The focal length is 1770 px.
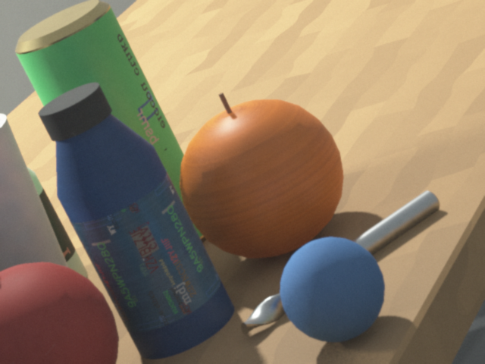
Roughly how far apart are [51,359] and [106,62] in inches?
7.39

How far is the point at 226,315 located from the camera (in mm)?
803

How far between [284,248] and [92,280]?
0.490 feet

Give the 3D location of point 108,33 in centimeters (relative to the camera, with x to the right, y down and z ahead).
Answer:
(-6.6, -7.4, 88.1)

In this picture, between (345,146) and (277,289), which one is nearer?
(277,289)

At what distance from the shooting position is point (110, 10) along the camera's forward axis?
88.8 centimetres

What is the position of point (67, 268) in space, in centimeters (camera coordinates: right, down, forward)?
(-7.7, 3.8, 78.0)

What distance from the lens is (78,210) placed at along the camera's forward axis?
2.551 feet

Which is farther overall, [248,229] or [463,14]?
[463,14]

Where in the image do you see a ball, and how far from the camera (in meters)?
(332, 290), 0.703 meters

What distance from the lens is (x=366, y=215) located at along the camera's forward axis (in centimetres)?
84.8

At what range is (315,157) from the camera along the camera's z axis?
819 millimetres

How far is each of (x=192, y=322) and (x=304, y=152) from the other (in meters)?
0.095

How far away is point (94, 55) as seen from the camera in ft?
2.870

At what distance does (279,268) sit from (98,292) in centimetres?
9.8

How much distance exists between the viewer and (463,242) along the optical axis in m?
0.770

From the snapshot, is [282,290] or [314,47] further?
[314,47]

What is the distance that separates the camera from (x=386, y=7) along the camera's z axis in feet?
3.884
